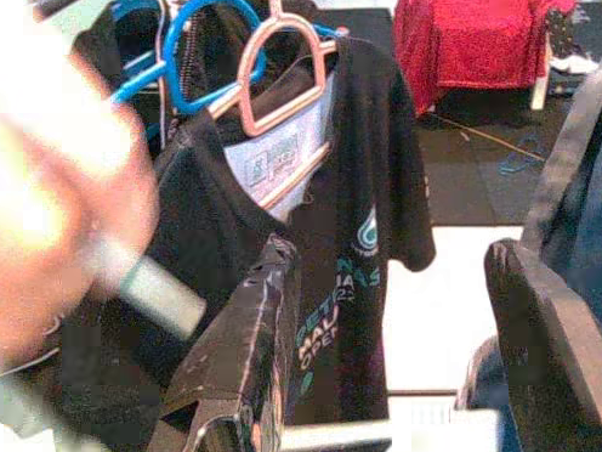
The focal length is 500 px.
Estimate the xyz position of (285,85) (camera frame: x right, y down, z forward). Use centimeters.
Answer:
(-1.0, -10.1, 34.9)

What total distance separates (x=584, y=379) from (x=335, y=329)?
1.641 feet

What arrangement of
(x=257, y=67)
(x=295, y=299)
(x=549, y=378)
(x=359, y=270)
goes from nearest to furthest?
(x=549, y=378)
(x=295, y=299)
(x=257, y=67)
(x=359, y=270)

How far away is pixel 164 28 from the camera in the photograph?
1.029ft

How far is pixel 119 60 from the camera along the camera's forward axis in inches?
11.75

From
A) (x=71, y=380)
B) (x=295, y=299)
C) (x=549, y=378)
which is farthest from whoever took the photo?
(x=71, y=380)

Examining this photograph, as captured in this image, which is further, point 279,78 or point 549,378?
point 279,78

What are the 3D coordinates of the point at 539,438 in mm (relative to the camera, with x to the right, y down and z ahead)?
(37, 33, 74)

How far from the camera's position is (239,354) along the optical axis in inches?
2.90

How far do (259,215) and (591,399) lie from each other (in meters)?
0.275

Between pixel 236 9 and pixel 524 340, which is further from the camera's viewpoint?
pixel 236 9

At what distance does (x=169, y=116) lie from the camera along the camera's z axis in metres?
0.301

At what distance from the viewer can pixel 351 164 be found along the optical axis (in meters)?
0.445

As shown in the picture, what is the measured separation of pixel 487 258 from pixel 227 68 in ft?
0.917

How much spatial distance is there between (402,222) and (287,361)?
1.551 ft

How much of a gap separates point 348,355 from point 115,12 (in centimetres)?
43.8

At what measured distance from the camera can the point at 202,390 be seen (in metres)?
0.069

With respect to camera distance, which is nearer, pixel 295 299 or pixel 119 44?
pixel 295 299

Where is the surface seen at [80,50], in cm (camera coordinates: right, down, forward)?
(-12.5, -10.1, 28.6)

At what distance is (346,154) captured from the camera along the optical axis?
1.450 feet

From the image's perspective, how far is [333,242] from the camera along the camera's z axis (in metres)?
0.482

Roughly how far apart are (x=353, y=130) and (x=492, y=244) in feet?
1.080

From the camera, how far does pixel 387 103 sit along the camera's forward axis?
0.442 metres
